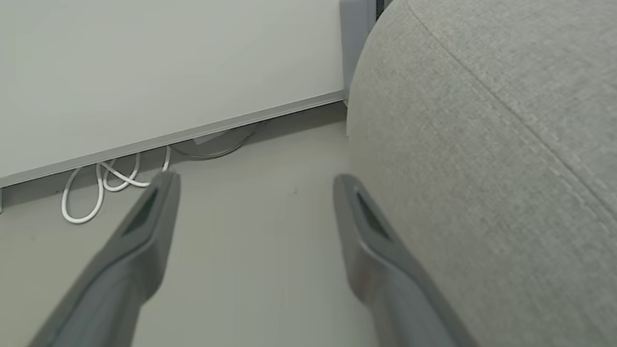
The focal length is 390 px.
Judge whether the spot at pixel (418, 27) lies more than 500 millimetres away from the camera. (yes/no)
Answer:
No
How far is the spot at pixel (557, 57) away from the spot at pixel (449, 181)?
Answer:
~7.1 centimetres
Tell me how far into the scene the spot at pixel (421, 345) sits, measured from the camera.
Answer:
~6.4 centimetres
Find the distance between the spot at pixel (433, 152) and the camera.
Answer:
~21.3 centimetres
